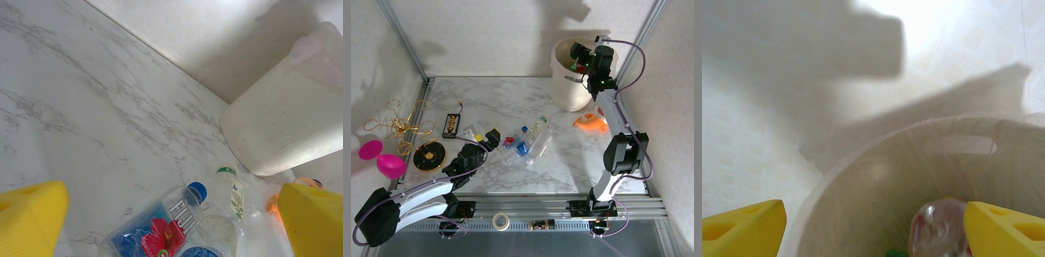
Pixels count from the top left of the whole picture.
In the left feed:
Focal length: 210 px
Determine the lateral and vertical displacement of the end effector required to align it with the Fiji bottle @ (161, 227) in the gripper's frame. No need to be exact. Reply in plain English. To aim the arm at the Fiji bottle @ (161, 227), jog it 1cm left and 12cm down.
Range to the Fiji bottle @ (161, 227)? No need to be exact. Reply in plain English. The distance from the camera to the Fiji bottle @ (161, 227) is 21cm.
